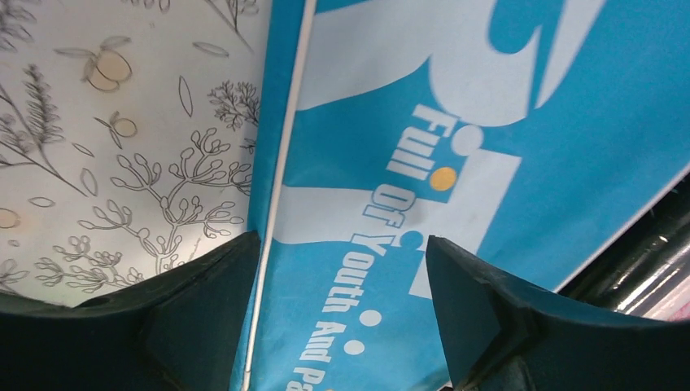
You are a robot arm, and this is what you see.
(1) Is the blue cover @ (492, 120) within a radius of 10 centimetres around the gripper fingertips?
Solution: yes
